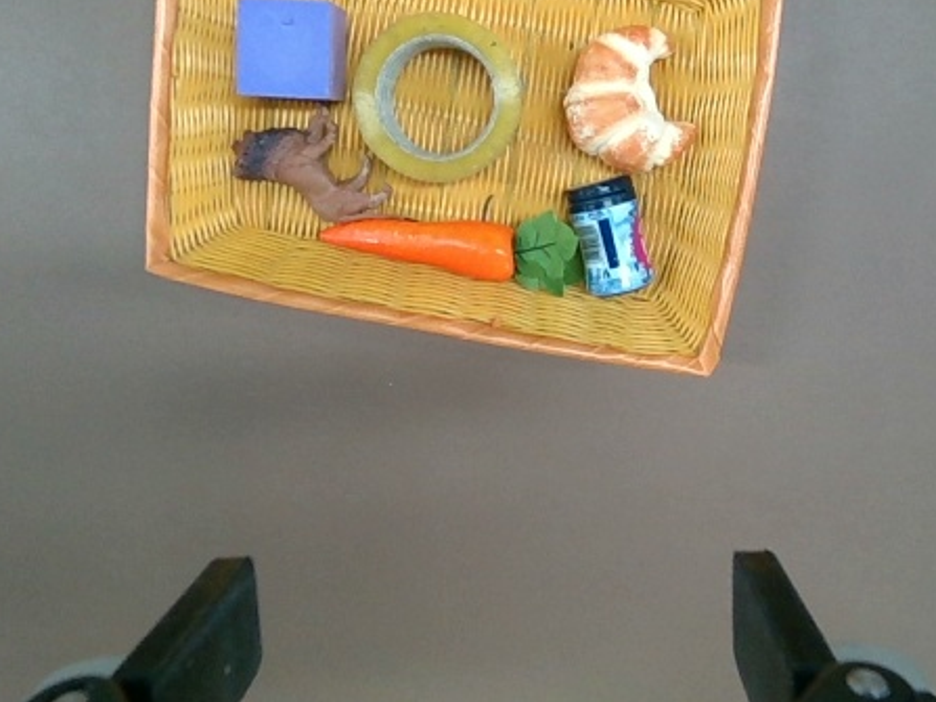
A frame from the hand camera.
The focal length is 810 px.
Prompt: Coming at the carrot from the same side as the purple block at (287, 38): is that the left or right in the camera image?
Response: left

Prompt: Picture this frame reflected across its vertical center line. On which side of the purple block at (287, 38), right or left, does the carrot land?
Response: left

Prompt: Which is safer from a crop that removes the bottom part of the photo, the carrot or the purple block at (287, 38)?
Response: the purple block

